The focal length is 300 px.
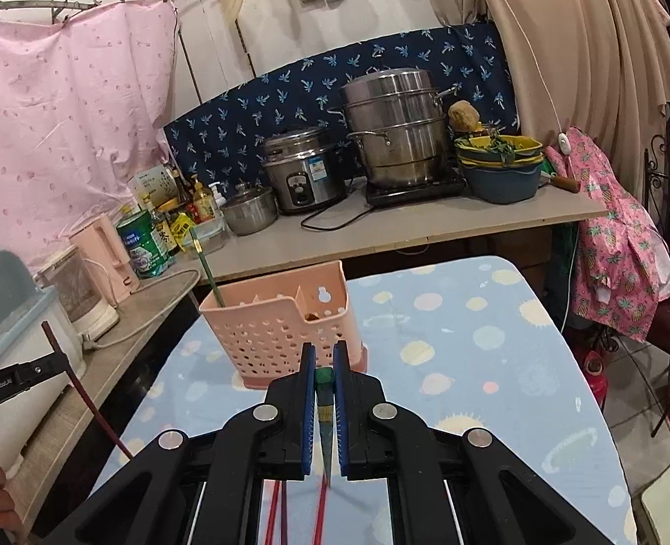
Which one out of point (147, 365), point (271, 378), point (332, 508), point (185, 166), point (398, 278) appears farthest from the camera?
point (185, 166)

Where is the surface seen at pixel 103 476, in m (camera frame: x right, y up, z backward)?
(-0.357, -0.315, -0.289)

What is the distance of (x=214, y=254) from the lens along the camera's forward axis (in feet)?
2.89

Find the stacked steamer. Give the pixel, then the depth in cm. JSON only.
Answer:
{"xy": [395, 128], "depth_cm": 69.5}

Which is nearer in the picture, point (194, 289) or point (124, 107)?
point (194, 289)

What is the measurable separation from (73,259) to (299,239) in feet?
2.04

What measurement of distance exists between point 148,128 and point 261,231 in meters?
0.71

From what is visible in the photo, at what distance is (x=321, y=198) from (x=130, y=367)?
729 millimetres

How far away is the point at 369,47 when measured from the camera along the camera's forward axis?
87.5cm

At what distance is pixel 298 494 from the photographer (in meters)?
0.26

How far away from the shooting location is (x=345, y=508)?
9.17 inches

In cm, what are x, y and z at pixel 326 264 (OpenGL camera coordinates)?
(-1.1, 1.0, -37.4)

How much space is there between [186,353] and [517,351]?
0.56m

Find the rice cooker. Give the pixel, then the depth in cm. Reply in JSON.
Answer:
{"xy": [304, 173], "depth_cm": 88.5}

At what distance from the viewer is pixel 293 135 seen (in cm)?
85.0

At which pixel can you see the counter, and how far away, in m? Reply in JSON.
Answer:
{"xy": [422, 237], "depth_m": 0.621}

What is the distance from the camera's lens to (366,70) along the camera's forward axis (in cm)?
92.5

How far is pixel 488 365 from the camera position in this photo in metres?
0.33

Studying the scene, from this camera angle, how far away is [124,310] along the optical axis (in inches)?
25.64

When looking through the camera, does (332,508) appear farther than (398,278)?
No
